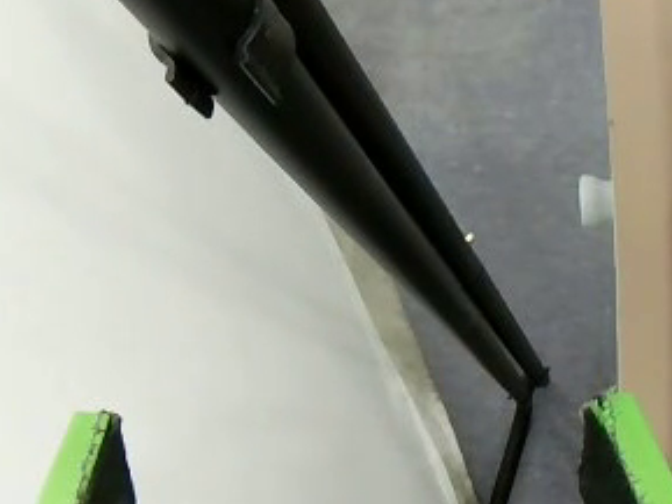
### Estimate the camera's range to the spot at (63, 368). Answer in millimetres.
459 millimetres, roughly.

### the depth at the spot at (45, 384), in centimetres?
About 43.7 centimetres from the camera.

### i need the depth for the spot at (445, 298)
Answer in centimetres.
Its depth is about 48.2 centimetres.

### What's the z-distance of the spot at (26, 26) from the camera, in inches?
It's 24.7 inches away.

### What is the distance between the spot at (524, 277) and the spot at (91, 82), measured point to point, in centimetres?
Somewhere around 79.1 centimetres.

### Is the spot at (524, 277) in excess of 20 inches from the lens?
yes

